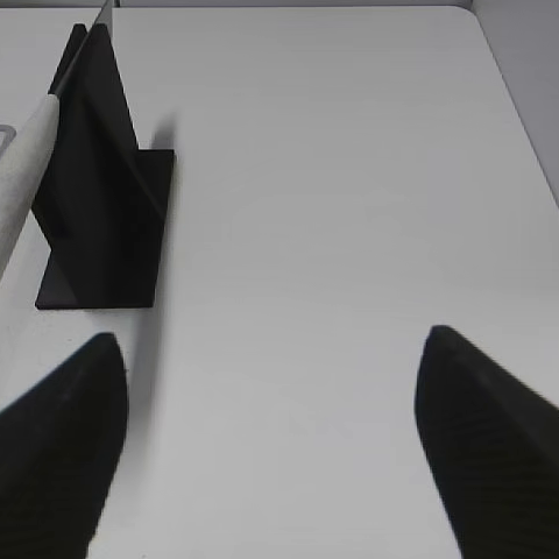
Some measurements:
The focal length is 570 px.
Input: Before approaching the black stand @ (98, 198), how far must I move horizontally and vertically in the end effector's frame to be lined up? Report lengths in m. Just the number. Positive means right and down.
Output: (-0.107, 0.042)
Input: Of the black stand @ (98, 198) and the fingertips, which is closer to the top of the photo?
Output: the black stand @ (98, 198)
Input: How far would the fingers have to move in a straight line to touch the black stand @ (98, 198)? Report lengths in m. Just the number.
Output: 0.273
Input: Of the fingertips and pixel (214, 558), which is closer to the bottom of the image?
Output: pixel (214, 558)
